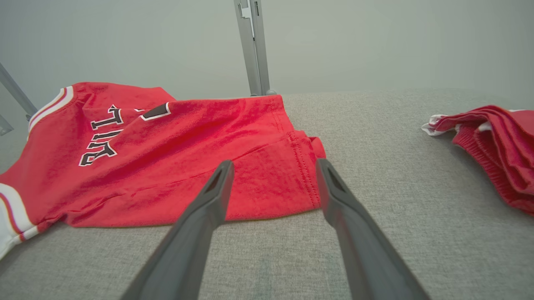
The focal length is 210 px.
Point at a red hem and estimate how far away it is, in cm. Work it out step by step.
Location: (301, 166)
Endpoints: (292, 132), (317, 207)
Size in pixels = √((317 - 292)² + (207 - 132)²) = 79 px
Actual size ≈ 7.2 cm
Distance from the camera = focal length × actual size / size in pixels = 210 × 7.2 / 79 = 19.1 cm
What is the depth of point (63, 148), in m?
0.240
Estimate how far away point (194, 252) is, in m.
0.063
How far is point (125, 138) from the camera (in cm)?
23.8
